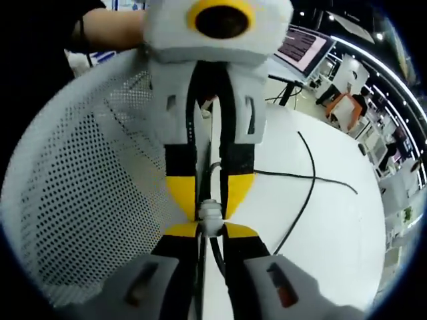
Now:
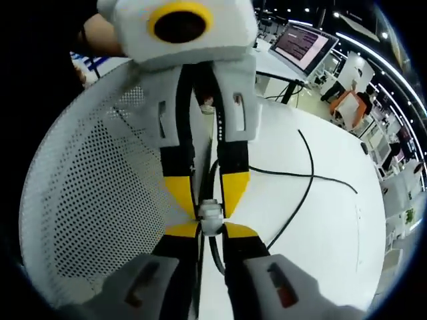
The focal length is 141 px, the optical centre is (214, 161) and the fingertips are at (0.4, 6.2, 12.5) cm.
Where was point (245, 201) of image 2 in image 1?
[247, 202]
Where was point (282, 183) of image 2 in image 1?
[283, 184]
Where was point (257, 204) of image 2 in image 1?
[260, 206]
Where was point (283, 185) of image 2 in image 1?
[285, 185]
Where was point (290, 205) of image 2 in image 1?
[293, 207]
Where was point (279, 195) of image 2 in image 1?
[282, 197]
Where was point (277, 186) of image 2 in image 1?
[279, 187]
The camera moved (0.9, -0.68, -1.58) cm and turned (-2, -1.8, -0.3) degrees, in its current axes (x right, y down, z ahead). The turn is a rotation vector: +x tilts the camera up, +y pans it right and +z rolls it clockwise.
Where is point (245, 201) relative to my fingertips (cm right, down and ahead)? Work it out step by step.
In image 1: (247, 202)
Lens distortion: small
Corrected for the turn = (247, 202) rotated by (2, 1.8, 0.3) degrees = (251, 197)
Shift in x = 251 − 245 = 6 px, too small to triangulate
Depth ≈ 27.8 cm
Right of the camera ≈ 6.6 cm
Down from the camera ≈ 8.2 cm
Offset = (right, down, depth) − fingertips = (6.6, 8.2, 27.8) − (0.4, 6.2, 12.5) = (6.2, 2.0, 15.3) cm
If I closed now, would that point be between the fingertips? no
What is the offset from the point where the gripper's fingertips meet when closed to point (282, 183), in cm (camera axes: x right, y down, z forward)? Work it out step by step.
In image 1: (283, 184)
Lens distortion: small
Corrected for the turn = (283, 184) rotated by (2, 1.8, 0.3) degrees = (288, 180)
Shift in x = 288 − 282 = 6 px, too small to triangulate
Depth ≈ 31.3 cm
Right of the camera ≈ 16.7 cm
Down from the camera ≈ 5.3 cm
Offset = (right, down, depth) − fingertips = (16.7, 5.3, 31.3) − (0.4, 6.2, 12.5) = (16.3, -0.9, 18.8) cm
If I closed now, would that point be between the fingertips? no
